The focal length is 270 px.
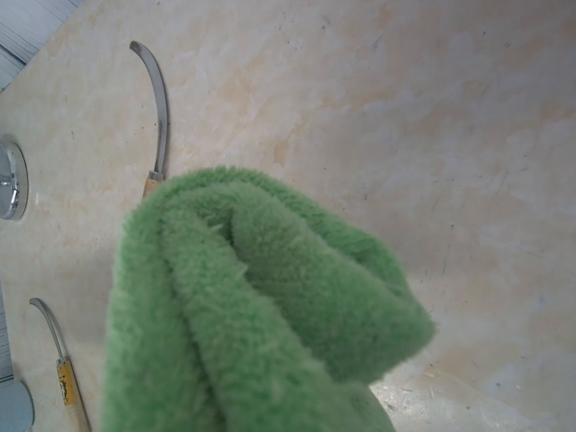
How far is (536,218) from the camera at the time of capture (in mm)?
189

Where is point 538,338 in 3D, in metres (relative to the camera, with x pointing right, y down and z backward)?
(0.152, 0.071, -0.190)

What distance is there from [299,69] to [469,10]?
0.113m

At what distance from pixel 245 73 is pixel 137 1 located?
0.621 ft

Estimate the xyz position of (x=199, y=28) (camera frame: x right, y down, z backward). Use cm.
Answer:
(-9.5, -18.3, -28.2)

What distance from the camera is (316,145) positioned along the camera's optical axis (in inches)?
9.38

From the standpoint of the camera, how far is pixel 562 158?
185 mm

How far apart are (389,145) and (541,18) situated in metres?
0.095

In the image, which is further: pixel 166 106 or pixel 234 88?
pixel 166 106

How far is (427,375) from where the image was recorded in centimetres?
21.2

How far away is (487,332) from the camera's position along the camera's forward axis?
199mm

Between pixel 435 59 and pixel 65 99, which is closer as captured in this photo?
pixel 435 59

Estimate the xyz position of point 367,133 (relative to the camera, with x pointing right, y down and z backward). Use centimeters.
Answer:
(5.8, -5.8, -22.3)

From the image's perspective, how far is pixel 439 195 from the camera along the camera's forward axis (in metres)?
0.207

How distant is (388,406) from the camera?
8.77 inches

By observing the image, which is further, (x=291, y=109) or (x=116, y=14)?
(x=116, y=14)

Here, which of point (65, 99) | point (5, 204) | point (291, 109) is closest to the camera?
point (291, 109)

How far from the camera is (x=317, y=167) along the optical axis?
0.782 feet

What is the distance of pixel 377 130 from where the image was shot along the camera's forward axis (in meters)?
0.221

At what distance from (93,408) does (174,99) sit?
0.477 m

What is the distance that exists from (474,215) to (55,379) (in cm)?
68.4

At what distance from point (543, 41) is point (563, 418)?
0.209 metres

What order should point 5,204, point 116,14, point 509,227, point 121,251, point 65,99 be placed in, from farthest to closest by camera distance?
point 5,204, point 65,99, point 116,14, point 509,227, point 121,251
